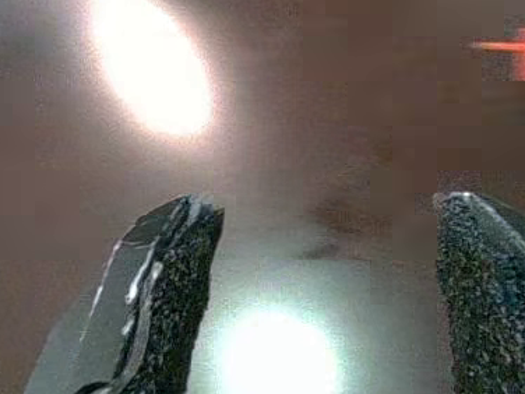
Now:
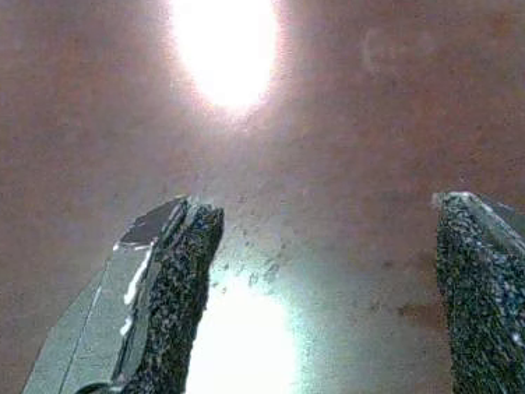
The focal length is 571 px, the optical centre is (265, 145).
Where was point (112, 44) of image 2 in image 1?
[49, 130]
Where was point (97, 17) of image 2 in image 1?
[28, 113]
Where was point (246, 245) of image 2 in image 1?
hidden
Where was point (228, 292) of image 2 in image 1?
hidden
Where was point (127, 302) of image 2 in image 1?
on the gripper
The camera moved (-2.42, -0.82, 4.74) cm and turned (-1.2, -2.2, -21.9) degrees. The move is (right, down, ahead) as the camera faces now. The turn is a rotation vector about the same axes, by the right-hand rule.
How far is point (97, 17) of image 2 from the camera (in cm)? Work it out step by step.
Same point in image 1: (28, 113)
Lens distortion: small
Without the rotation = (28, 113) rotated by (1.2, 2.2, 21.9) degrees = (83, 21)
Shift in x = 83 - 97 = -14 px
Pixels from centre = 83 - 265 = -182 px
Depth = (focal length × move right - pixels from centre × move ahead) / shift = (571 × (-2.42) - (-182) × 4.74) / (-14) = (-1381.82 - (-862.68)) / (-14) = -519.14 / (-14) = 37.1 cm
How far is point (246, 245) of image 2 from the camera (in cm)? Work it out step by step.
Same point in image 1: hidden, so can't triangulate
Depth by eye ≈ 22.9 cm
